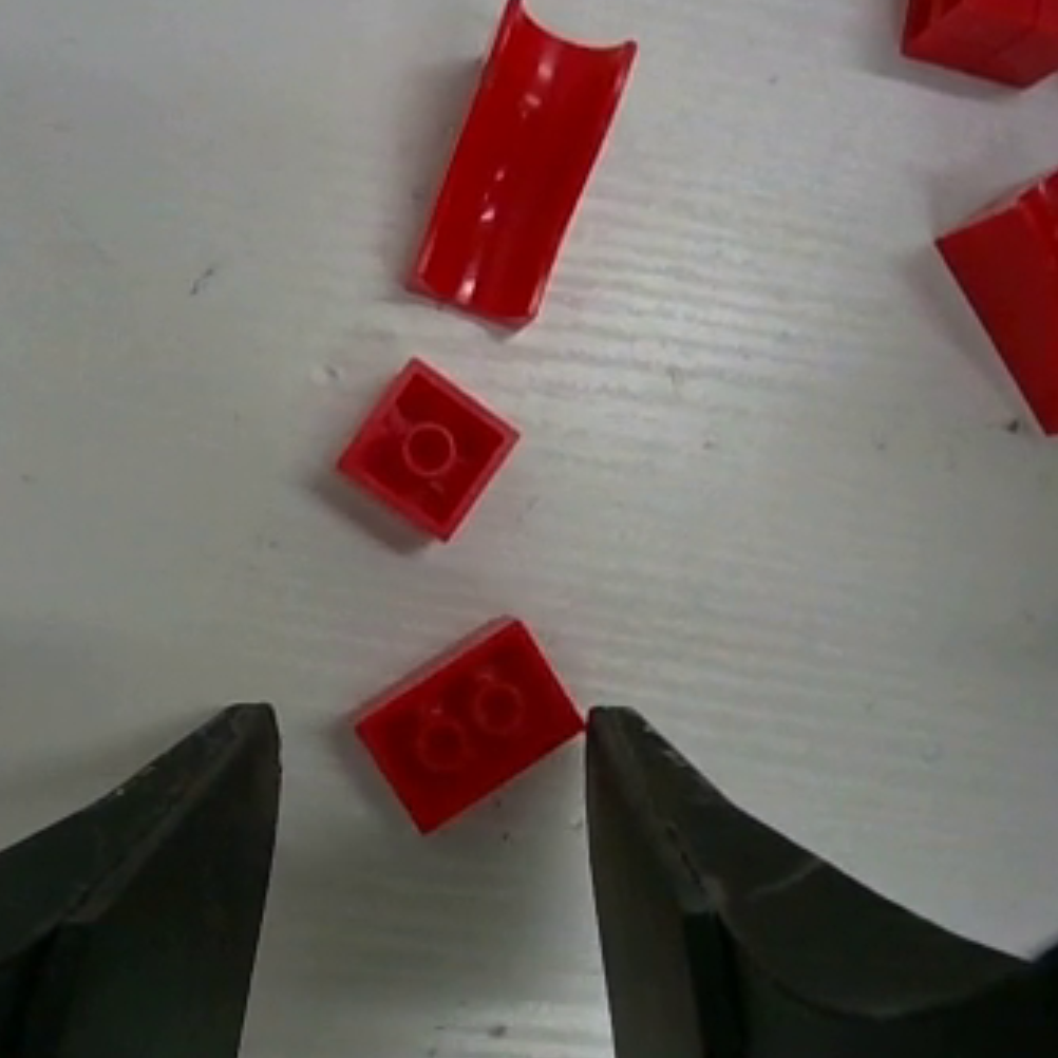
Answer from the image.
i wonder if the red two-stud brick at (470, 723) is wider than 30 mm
No.
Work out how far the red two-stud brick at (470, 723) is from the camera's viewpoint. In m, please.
0.149 m.
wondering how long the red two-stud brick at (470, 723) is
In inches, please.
0.9 in.
